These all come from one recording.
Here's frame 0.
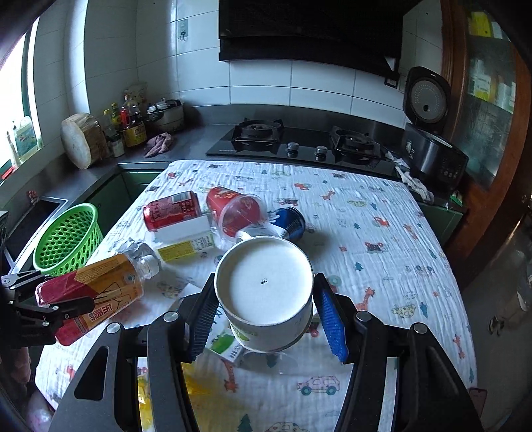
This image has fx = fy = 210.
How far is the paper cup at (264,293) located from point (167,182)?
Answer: 54.3 centimeters
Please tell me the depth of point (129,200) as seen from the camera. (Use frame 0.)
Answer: 84.1 centimeters
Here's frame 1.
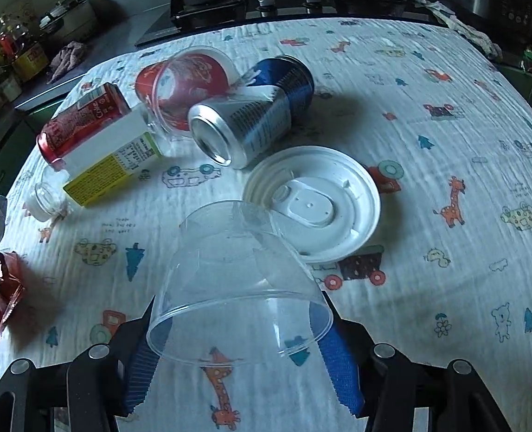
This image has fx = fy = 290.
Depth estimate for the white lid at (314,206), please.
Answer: 20.2 centimeters
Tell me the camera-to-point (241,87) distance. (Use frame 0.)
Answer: 90.9 centimeters
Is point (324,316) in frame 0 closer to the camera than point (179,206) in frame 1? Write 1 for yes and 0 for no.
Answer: 1
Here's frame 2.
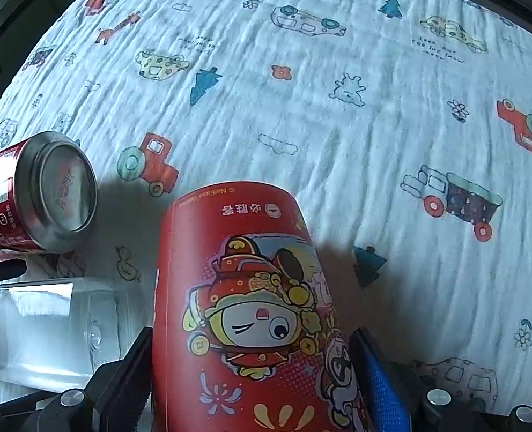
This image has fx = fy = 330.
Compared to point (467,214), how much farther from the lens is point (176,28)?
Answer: 7.3 centimeters
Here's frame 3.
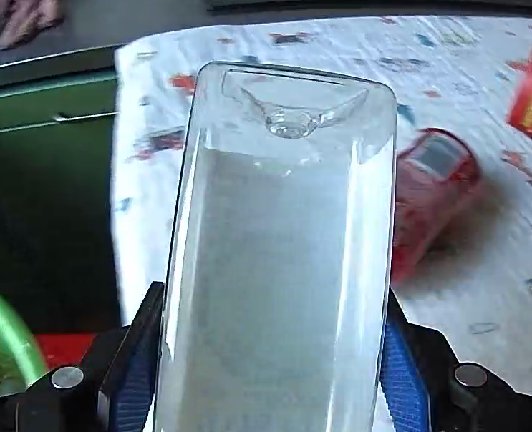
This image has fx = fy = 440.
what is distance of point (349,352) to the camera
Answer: 10.0 centimeters
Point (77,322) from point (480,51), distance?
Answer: 101.6 centimeters
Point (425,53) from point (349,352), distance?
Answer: 43.6 centimeters
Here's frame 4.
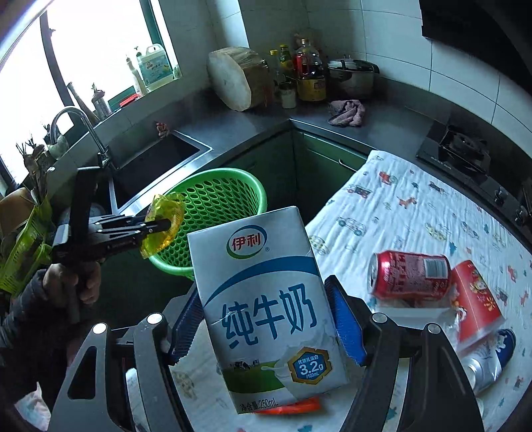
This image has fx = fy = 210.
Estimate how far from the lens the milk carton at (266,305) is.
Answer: 9.3 centimeters
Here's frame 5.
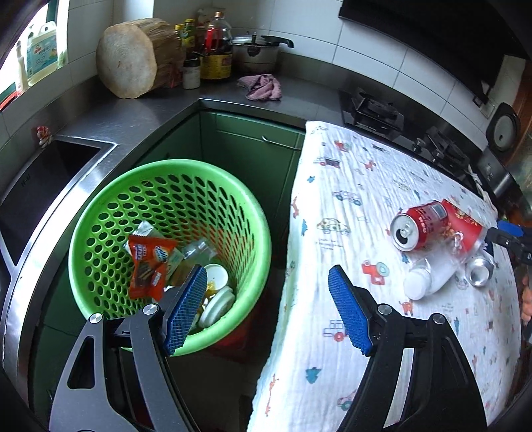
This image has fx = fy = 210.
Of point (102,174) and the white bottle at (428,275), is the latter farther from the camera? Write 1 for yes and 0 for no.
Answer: 0
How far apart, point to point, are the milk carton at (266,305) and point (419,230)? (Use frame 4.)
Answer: 33.2 centimeters
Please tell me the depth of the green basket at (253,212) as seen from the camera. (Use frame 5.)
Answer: 25.2 centimeters
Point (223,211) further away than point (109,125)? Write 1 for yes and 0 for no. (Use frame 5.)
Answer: 0
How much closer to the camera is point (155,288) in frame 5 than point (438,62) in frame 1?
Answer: 4.5 centimeters
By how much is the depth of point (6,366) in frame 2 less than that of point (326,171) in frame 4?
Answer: 53.4 centimeters
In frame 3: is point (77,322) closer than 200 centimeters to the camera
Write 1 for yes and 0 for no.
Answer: 1
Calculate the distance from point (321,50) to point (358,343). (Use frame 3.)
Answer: 40.4 centimeters
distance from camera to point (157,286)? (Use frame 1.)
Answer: 19.2 centimeters
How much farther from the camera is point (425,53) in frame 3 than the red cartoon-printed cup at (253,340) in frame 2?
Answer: 36.7 centimeters
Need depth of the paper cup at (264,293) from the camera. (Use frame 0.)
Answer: 10.1 centimeters
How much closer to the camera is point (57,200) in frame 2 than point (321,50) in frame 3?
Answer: 31.0 centimeters
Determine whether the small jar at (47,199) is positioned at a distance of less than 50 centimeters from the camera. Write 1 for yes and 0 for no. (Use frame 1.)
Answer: 1
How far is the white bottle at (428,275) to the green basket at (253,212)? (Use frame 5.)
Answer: 24.2 centimeters
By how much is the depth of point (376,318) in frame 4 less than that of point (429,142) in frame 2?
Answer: 8.9 centimeters
